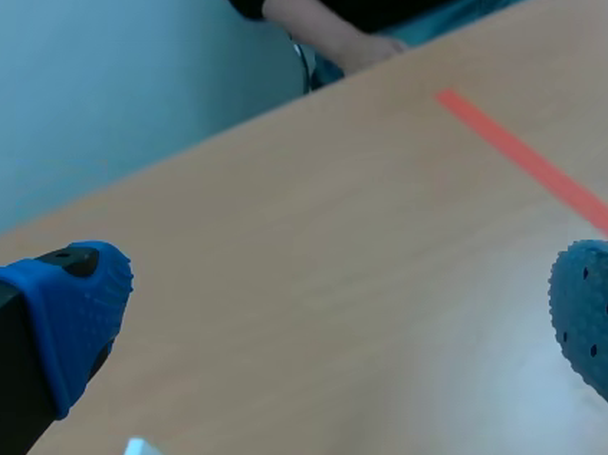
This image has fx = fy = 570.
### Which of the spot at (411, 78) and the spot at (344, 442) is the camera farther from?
the spot at (411, 78)

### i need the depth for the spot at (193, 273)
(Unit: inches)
17.5 in

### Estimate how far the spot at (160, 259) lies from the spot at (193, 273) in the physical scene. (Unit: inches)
1.5 in

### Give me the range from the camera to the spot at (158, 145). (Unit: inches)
38.1 in

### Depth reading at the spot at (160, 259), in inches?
18.3 in

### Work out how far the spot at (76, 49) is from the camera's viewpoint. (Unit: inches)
32.4 in

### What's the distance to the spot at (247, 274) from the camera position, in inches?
16.8 in

